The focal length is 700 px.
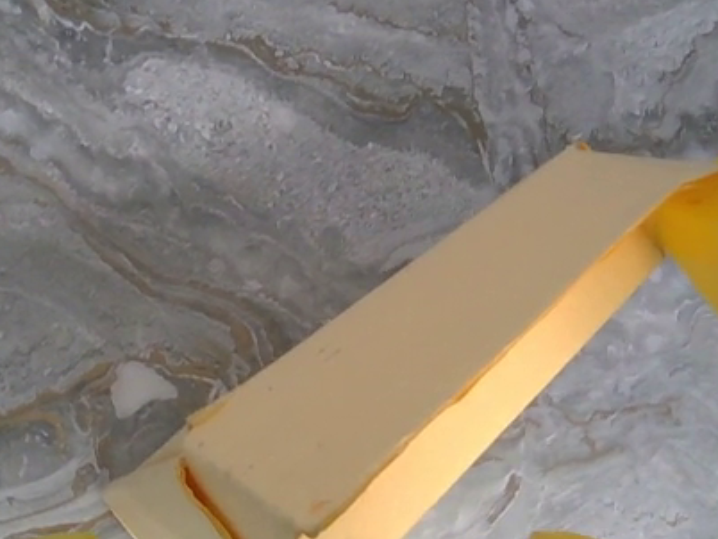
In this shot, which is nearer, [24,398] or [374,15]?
[24,398]

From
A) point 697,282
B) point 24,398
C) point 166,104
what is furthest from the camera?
point 166,104

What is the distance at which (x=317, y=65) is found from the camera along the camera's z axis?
1.020 feet

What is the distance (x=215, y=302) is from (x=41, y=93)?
9.9 centimetres

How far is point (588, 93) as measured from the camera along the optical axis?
1.260ft

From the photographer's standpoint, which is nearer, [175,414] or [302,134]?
[175,414]

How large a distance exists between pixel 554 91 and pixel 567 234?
8.55 inches

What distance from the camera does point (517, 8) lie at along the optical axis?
1.257 ft

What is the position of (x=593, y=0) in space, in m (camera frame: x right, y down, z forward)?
(0.132, -0.151, 0.414)

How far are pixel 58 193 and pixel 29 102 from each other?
0.120 ft

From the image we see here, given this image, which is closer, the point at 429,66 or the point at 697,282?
the point at 697,282

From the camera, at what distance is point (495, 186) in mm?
333

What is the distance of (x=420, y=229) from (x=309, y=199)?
2.02 inches

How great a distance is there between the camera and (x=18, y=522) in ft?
0.66

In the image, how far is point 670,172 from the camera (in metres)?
0.20

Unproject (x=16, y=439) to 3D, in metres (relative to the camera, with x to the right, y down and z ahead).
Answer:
(-0.106, 0.053, 0.207)

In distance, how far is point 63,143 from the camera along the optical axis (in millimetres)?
247

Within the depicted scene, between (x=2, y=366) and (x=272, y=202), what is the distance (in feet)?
0.38

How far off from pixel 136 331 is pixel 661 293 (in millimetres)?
256

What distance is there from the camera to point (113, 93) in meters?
0.26

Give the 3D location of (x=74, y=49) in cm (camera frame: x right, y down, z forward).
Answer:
(-10.8, -8.4, 26.2)

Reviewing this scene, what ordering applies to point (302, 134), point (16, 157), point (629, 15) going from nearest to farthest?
1. point (16, 157)
2. point (302, 134)
3. point (629, 15)

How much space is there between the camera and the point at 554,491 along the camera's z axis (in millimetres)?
289
